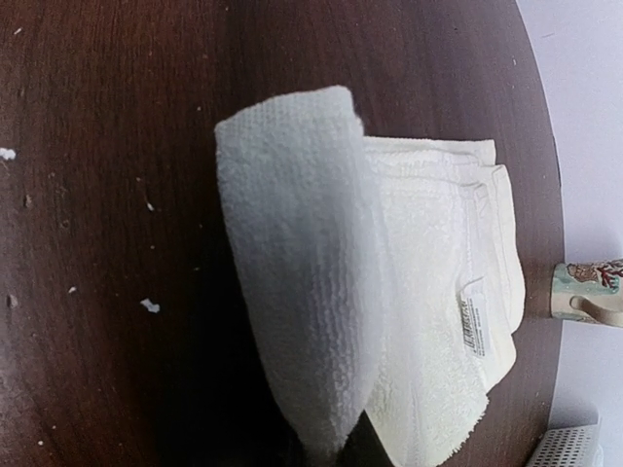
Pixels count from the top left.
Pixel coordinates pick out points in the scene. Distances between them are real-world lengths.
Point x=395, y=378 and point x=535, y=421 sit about 44.2 centimeters from each other.
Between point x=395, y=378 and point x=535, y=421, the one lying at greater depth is point x=535, y=421.
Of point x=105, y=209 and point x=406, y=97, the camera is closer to point x=105, y=209.
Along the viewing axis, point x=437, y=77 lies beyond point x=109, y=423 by 10.1 centimeters.
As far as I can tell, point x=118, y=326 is 6.6 centimeters from the camera.
